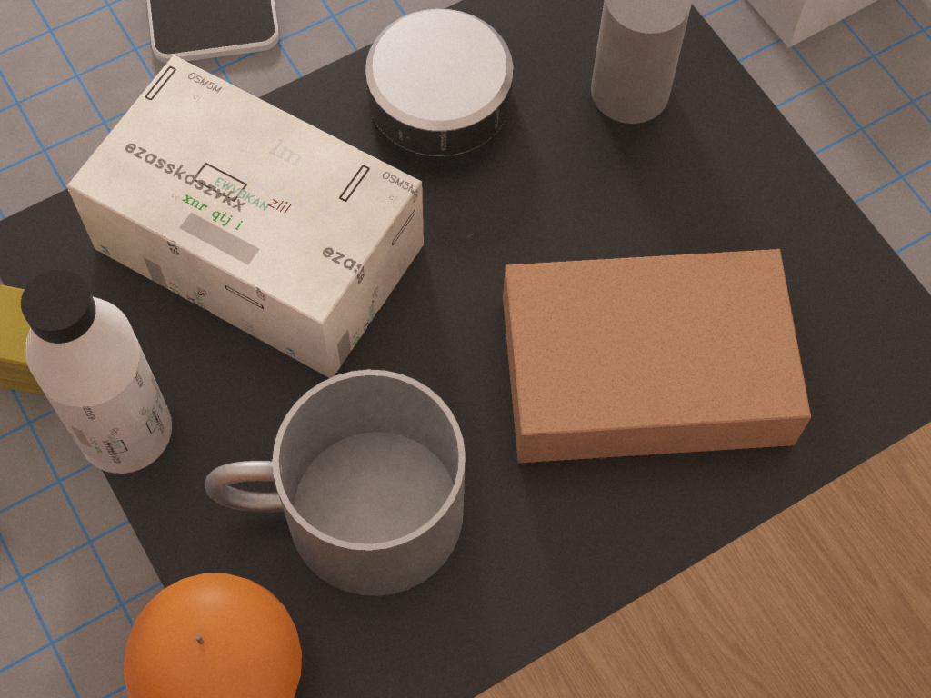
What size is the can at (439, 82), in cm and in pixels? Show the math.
Physical size ≈ 8.7 cm
Edges: (439, 9), (439, 155)
Apparent size = 155 - 9 = 146 px
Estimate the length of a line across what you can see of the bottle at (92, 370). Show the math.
Physical size ≈ 4.8 cm
Edges: (45, 394), (140, 346)
Apparent size = √((140 - 45)² + (394 - 346)²) = 106 px
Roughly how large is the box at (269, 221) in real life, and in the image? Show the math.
Physical size ≈ 17.2 cm
Edges: (109, 133), (392, 289)
Apparent size = √((392 - 109)² + (289 - 133)²) = 323 px
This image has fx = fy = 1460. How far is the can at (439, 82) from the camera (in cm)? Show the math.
Depth = focal length × physical size / apparent size = 1460 × 8.7 / 146 = 87.0 cm
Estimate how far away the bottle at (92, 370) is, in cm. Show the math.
Depth = focal length × physical size / apparent size = 1460 × 4.8 / 106 = 66.1 cm
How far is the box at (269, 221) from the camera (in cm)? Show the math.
Depth = focal length × physical size / apparent size = 1460 × 17.2 / 323 = 77.7 cm
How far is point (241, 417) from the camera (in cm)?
78.3
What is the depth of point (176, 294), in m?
0.812
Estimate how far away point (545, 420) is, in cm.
74.0
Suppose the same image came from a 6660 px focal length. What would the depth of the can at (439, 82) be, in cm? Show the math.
Depth = focal length × physical size / apparent size = 6660 × 8.7 / 146 = 396.9 cm
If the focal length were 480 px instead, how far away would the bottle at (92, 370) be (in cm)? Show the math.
Depth = focal length × physical size / apparent size = 480 × 4.8 / 106 = 21.7 cm
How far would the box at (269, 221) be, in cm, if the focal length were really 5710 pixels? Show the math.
Depth = focal length × physical size / apparent size = 5710 × 17.2 / 323 = 304.1 cm
